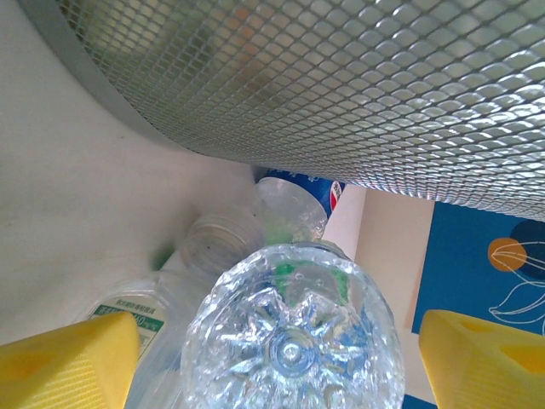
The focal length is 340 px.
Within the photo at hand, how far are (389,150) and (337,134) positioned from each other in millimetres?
14

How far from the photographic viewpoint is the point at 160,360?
110 mm

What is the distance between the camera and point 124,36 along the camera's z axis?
0.291ft

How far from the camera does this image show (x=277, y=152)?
11.4 centimetres

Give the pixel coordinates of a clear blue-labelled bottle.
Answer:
[292,341]

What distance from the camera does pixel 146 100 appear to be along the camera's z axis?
0.11m

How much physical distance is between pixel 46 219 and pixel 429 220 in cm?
66.7

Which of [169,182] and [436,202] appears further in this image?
[436,202]

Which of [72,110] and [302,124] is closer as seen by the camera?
[302,124]

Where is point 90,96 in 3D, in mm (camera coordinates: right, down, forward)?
(-67, -39, 122)

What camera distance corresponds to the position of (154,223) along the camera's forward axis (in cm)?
16.1

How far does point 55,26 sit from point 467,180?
0.412ft

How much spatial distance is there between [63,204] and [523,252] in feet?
2.34

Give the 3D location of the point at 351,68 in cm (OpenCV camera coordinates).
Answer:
(1.6, -2.7, 6.7)

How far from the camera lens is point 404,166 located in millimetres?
92

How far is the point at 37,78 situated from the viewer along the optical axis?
0.346 feet

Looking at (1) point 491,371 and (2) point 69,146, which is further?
(2) point 69,146

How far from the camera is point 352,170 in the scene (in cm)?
11.1
